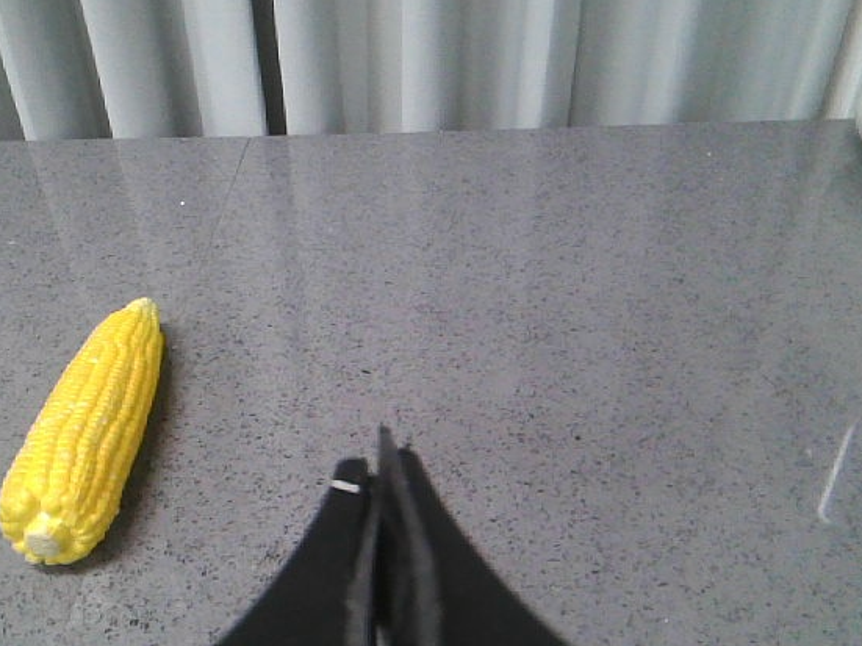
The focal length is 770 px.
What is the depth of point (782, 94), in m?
0.75
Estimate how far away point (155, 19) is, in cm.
72.0
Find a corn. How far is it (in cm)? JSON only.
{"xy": [61, 493], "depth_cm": 33.1}
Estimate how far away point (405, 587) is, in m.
0.08
